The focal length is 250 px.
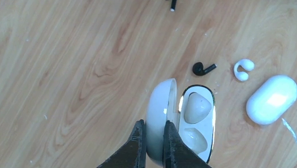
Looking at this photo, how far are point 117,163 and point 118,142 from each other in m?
0.248

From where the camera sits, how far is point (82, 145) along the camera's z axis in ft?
1.091

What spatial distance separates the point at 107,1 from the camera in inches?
14.76

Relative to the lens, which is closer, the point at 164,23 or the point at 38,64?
the point at 164,23

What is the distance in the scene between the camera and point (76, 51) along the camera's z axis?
36.6 centimetres

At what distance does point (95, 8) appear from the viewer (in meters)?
0.376

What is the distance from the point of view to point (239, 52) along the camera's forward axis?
32.0 cm

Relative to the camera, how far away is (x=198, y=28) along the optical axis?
0.339 m

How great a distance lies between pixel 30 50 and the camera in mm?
382

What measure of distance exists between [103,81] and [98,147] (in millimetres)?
91

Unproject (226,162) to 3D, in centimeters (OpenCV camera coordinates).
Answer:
(9.7, 9.7, 29.3)

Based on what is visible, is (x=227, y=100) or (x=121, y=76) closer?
(x=227, y=100)

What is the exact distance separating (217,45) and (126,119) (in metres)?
0.158

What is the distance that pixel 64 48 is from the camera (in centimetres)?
37.1

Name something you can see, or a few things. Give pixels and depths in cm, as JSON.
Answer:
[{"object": "open charging case", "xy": [195, 122], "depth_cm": 14.9}]

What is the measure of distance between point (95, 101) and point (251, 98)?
0.205m

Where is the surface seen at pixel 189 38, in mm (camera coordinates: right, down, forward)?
(57, -62, 338)

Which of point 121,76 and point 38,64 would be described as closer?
point 121,76
